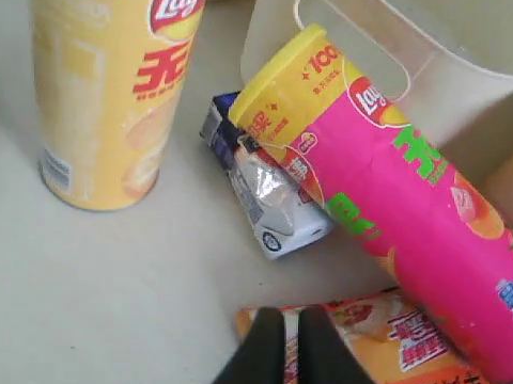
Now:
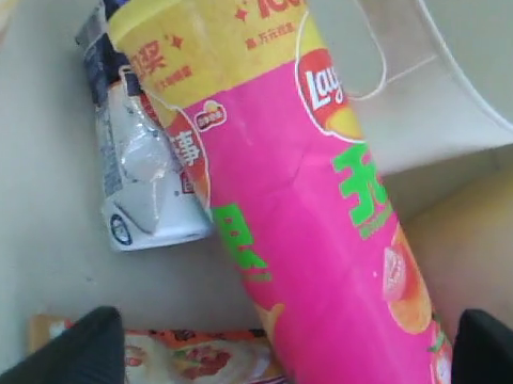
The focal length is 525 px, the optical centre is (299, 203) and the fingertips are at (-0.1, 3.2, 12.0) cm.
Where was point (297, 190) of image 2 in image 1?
[376, 168]
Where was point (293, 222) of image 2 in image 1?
[381, 189]
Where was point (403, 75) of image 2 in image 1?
[420, 72]
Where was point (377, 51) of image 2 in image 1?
[398, 64]
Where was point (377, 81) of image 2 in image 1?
[406, 83]
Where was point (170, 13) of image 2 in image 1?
[265, 92]
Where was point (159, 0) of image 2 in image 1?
[257, 87]
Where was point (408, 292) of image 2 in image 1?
[480, 213]
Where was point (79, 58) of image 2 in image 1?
[206, 145]
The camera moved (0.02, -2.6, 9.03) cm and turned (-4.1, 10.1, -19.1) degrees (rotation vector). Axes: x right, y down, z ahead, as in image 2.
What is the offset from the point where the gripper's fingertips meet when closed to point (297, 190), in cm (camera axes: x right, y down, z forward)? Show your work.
In image 1: (376, 168)
Lens distortion: small
Without the rotation = (376, 168) rotated by (4.1, -10.1, 19.1) degrees = (298, 143)
Parallax in y = 143 − 190 = -47 px
Pixels from centre = 143 − 203 = -60 px
Depth = (focal length × move down − pixels from centre × move ahead) / parallax = (525 × (-2.6) − (-60) × 9.03) / (-47) = (-1365 − (-541.8)) / (-47) = -823.2 / (-47) = 17.5 cm
Right of the camera = (x − centre x) × depth / focal length = (297 − 299) × 17.5 / 525 = -0.1 cm
Down from the camera = (y − centre y) × depth / focal length = (190 − 203) × 17.5 / 525 = -0.4 cm
From the fingertips = (right, down, depth) − fingertips = (-0.1, -0.4, 17.5) − (-0.1, 3.2, 12.0) = (0.0, -3.6, 5.5) cm
Between the fingers? no
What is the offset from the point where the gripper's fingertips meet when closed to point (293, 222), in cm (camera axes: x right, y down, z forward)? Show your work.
In image 1: (381, 189)
Lens distortion: small
Without the rotation = (381, 189) rotated by (4.1, -10.1, 19.1) degrees = (296, 164)
Parallax in y = 164 − 222 = -58 px
Pixels from centre = 164 − 203 = -39 px
Depth = (focal length × move down − pixels from centre × move ahead) / parallax = (525 × (-2.6) − (-39) × 9.03) / (-58) = (-1365 − (-352.17)) / (-58) = -1012.83 / (-58) = 17.5 cm
Right of the camera = (x − centre x) × depth / focal length = (293 − 299) × 17.5 / 525 = -0.2 cm
Down from the camera = (y − centre y) × depth / focal length = (222 − 203) × 17.5 / 525 = 0.6 cm
From the fingertips = (right, down, depth) − fingertips = (-0.2, 0.6, 17.5) − (-0.1, 3.2, 12.0) = (-0.1, -2.6, 5.5) cm
Between the fingers? no
